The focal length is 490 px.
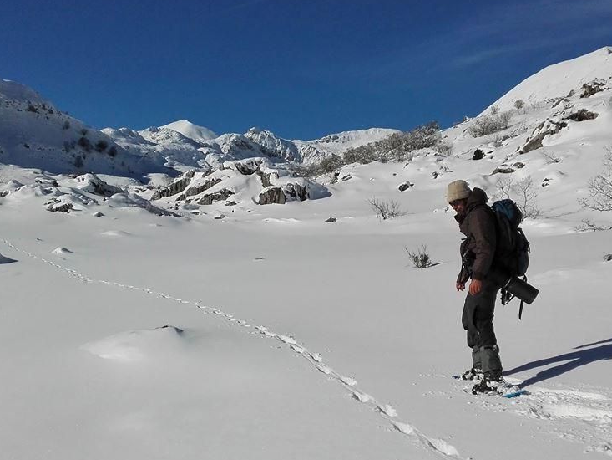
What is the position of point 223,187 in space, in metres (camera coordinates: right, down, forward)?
(-5.12, -2.60, 30.12)

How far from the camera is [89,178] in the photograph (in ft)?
80.8

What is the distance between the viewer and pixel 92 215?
59.0 ft

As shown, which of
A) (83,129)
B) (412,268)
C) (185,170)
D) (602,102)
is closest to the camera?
(412,268)

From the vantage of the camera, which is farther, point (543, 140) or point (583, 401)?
point (543, 140)

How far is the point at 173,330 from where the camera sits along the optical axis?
4360mm

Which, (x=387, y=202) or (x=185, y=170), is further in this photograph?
(x=185, y=170)

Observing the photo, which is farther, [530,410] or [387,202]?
[387,202]

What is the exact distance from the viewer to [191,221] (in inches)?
784

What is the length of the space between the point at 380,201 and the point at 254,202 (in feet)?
25.5

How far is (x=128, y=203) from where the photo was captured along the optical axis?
21.2 meters

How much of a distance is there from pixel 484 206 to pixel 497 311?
2.53 m

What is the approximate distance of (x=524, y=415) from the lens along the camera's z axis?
2.86 meters

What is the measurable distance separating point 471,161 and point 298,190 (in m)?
9.23

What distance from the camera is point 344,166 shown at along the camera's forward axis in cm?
3551

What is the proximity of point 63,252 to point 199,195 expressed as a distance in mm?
19802

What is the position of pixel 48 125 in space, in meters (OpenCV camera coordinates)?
(-25.44, -10.34, 47.09)

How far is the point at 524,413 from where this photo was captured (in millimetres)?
2879

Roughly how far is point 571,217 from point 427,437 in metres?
15.5

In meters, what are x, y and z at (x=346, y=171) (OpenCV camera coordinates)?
(2.49, -3.59, 30.65)

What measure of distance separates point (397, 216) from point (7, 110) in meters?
43.1

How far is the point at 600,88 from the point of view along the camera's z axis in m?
29.4

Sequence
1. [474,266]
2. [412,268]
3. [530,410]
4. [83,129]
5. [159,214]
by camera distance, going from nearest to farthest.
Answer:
[530,410] → [474,266] → [412,268] → [159,214] → [83,129]
